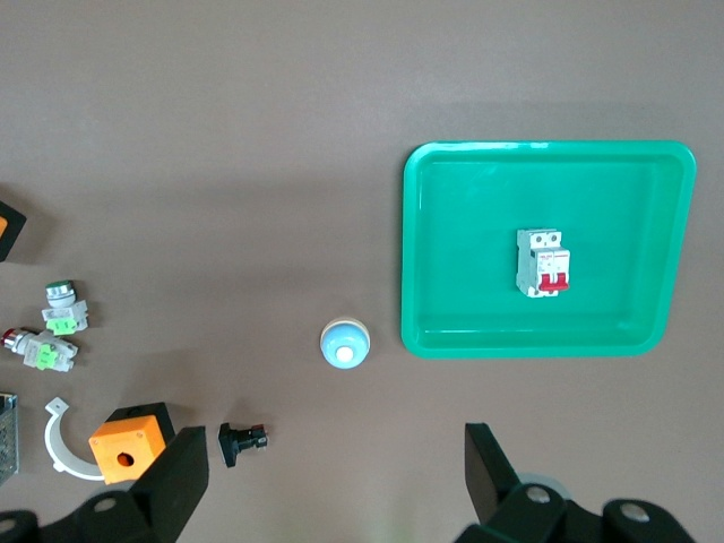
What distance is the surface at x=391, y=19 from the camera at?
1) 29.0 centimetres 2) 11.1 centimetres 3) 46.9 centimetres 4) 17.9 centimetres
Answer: 3) 46.9 centimetres
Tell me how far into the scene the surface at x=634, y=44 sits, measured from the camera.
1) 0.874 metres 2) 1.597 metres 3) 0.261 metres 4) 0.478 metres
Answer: 4) 0.478 metres
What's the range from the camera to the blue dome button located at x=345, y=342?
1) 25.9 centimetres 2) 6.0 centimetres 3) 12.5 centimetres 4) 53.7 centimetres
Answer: 4) 53.7 centimetres
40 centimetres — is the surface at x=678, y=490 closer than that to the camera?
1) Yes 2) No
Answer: 2) No
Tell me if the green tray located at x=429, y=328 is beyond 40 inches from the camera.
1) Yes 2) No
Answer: 2) No
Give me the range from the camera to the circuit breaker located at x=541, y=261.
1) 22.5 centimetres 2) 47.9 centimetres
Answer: 2) 47.9 centimetres
